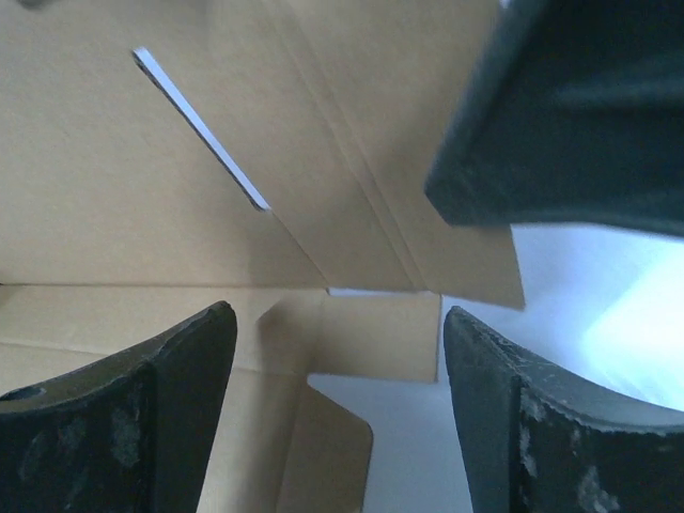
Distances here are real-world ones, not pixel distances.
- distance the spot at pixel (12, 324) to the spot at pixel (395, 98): 24.0 cm
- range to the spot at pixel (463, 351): 11.9 cm
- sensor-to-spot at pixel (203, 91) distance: 10.2 cm
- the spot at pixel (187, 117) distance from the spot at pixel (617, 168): 9.1 cm
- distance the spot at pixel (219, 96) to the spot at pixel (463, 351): 8.6 cm
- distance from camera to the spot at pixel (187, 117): 11.0 cm
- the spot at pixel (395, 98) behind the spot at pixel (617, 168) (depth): 2.7 cm
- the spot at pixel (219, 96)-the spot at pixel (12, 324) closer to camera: the spot at pixel (219, 96)
